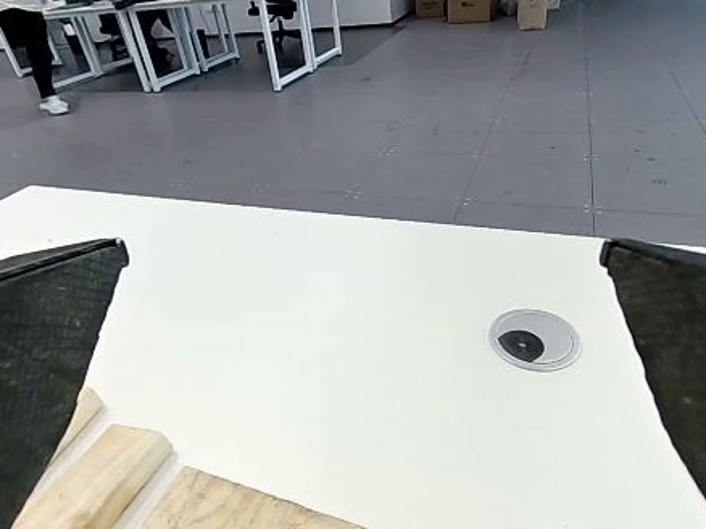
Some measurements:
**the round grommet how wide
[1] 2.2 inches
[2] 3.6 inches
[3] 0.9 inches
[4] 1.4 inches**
[1]

